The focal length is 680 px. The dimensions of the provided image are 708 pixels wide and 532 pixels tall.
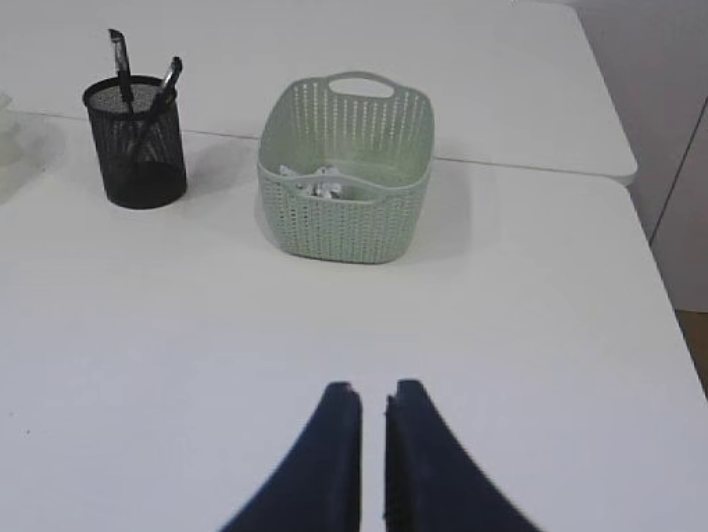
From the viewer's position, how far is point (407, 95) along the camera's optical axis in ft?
2.315

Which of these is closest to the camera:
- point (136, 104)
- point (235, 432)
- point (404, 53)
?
point (235, 432)

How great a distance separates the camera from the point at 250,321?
0.561m

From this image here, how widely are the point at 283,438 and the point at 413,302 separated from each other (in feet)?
0.567

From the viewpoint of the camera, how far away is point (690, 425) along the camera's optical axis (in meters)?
0.494

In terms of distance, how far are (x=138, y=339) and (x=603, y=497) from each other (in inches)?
14.09

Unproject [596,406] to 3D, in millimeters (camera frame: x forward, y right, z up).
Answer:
(505, 180, -104)

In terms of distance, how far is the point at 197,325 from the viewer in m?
0.554

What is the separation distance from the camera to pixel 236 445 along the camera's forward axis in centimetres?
46.9

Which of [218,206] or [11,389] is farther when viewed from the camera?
[218,206]

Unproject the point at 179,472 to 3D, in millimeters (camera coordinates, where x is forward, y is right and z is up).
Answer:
(451, -113, -134)

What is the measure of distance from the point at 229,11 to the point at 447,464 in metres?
1.115

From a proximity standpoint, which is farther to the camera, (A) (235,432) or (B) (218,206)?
(B) (218,206)

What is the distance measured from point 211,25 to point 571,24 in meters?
0.579

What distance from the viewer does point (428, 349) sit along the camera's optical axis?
0.543m

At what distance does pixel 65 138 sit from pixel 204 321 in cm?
34.6

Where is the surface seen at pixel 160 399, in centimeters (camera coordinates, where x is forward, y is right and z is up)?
(49.6, -13.8, -9.5)

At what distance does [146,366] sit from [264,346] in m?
0.088

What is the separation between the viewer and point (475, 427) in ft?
1.595

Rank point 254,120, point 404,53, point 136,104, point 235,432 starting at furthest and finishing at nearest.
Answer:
point 404,53, point 254,120, point 136,104, point 235,432

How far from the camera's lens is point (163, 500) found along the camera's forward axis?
17.15 inches

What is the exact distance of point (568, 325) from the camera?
22.40 inches

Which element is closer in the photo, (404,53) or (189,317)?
(189,317)
